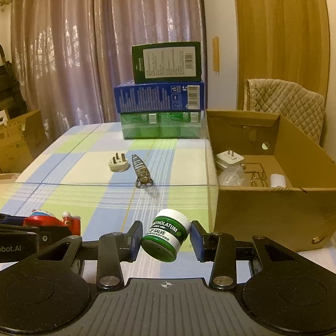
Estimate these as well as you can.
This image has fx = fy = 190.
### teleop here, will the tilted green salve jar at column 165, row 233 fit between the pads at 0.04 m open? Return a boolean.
true

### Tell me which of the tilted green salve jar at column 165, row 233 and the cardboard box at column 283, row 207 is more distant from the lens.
the cardboard box

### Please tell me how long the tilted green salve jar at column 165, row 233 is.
0.038 m

